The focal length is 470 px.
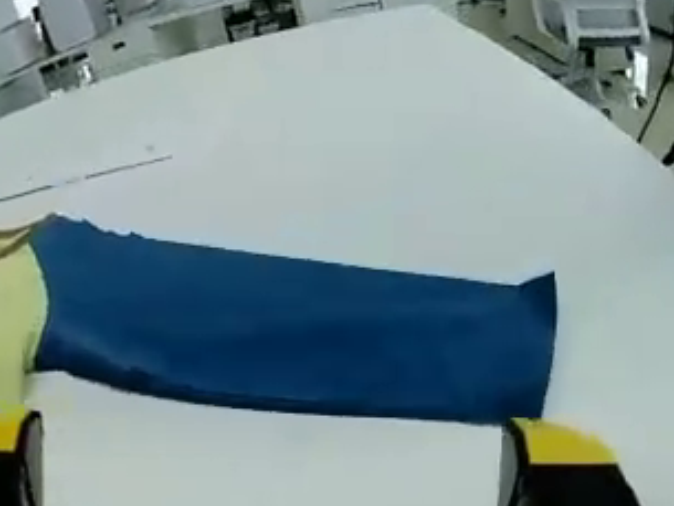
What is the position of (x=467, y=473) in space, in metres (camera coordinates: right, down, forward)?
(0.057, 0.093, 0.175)

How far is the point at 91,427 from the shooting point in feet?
0.711

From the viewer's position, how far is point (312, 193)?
376 millimetres

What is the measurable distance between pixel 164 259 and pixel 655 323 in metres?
0.329

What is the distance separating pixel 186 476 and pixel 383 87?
48.9cm

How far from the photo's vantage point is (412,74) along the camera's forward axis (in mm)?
570

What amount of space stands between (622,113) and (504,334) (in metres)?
2.394

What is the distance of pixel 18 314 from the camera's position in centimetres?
29.9

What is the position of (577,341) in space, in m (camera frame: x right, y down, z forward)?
(0.124, 0.047, 0.214)

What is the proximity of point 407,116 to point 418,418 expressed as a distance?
343 mm

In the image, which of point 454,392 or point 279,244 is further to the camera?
point 279,244

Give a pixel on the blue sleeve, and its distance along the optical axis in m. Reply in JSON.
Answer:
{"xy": [292, 343], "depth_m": 0.248}

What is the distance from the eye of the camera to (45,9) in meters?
1.840

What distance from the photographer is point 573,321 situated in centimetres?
22.4

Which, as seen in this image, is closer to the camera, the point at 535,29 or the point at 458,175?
the point at 458,175

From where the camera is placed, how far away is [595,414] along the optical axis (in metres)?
0.180

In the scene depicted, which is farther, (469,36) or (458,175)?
(469,36)

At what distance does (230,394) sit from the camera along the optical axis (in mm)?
226

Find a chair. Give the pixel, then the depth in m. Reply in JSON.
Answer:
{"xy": [602, 5], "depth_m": 1.732}

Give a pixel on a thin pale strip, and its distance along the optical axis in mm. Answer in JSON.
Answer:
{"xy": [80, 175], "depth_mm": 510}
